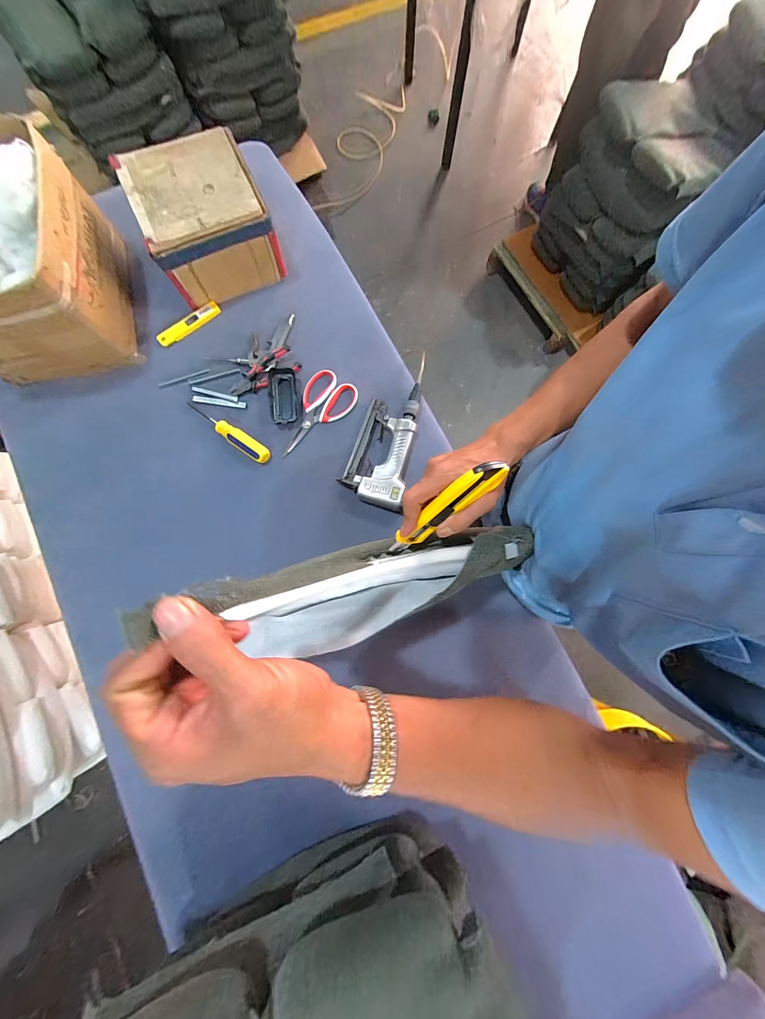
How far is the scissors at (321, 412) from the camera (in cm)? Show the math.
Edges: (336, 375), (284, 456)
Physical size across the line of sight ~ 18.8 cm
Size in the image = sqrt((336 - 284)**2 + (456 - 375)**2) = 96 px
Focal length ~ 320 px
Depth = focal length * physical size / size in the image = 320 * 18.8 / 96 = 62.7 cm
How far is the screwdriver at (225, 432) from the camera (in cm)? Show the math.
Edges: (188, 404), (270, 460)
Physical size across the line of sight ~ 18.9 cm
Size in the image = sqrt((270 - 188)**2 + (460 - 404)**2) = 99 px
Depth = focal length * physical size / size in the image = 320 * 18.9 / 99 = 61.1 cm
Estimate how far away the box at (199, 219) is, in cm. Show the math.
Edges: (171, 141), (236, 299)
Physical size across the line of sight ~ 32.8 cm
Size in the image = sqrt((236 - 171)**2 + (299 - 141)**2) = 171 px
Depth = focal length * physical size / size in the image = 320 * 32.8 / 171 = 61.4 cm
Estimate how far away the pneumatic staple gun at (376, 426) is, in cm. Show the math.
Edges: (423, 353), (391, 511)
Physical size across the line of sight ~ 30.7 cm
Size in the image = sqrt((423 - 391)**2 + (511 - 353)**2) = 161 px
Depth = focal length * physical size / size in the image = 320 * 30.7 / 161 = 61.0 cm
